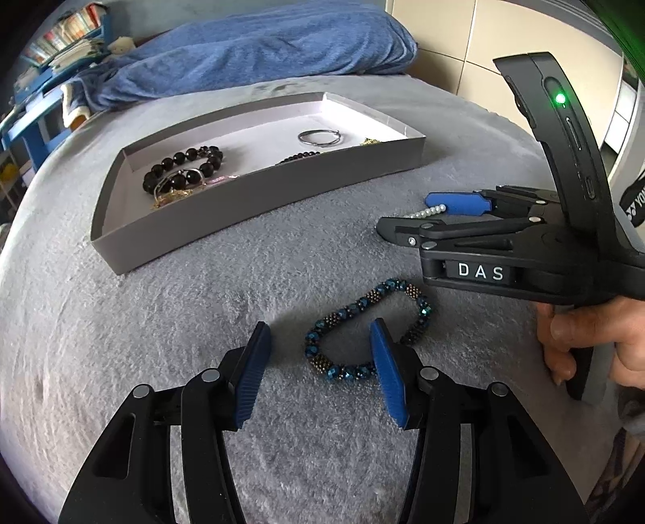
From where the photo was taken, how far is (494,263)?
0.082 meters

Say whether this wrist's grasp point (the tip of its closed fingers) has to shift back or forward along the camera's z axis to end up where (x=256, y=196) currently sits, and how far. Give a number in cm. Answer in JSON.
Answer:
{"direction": "forward", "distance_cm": 2.5}

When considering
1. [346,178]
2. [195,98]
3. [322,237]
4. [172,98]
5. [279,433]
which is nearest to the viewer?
[279,433]

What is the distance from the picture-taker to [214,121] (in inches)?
9.85

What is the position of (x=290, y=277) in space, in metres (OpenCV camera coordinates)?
(-0.018, 0.006, 0.139)

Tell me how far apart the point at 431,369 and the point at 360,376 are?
41 millimetres

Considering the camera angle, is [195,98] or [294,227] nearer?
[294,227]

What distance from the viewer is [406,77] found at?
756mm

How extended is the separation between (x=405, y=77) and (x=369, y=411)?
3.660 ft

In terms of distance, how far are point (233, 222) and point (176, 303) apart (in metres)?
0.067

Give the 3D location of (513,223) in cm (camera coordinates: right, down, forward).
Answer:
(8.8, -2.0, 8.8)

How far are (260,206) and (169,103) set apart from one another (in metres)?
0.614

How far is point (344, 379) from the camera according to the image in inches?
4.09

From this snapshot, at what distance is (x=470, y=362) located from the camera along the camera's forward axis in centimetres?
10.7

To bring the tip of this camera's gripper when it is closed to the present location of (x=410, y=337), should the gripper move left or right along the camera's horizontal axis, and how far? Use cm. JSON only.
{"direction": "right", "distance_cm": 4.5}

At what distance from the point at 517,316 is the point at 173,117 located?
1.906 feet

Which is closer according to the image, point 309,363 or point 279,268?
point 309,363

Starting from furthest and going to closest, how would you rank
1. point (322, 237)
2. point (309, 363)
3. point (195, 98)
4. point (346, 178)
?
1. point (195, 98)
2. point (346, 178)
3. point (322, 237)
4. point (309, 363)

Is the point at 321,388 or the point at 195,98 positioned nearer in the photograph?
the point at 321,388

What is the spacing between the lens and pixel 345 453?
8.3cm

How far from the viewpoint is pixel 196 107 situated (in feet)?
1.263

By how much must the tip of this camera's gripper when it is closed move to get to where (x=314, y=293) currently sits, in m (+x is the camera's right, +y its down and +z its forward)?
(-0.004, -0.020, 0.003)

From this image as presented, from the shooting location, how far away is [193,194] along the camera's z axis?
0.418 feet

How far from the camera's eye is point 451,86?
1.067m

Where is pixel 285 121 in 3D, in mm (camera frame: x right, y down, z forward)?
(-50, -198, 294)

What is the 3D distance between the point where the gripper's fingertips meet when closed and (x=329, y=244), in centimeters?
5.5

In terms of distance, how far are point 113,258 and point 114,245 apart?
0.039ft
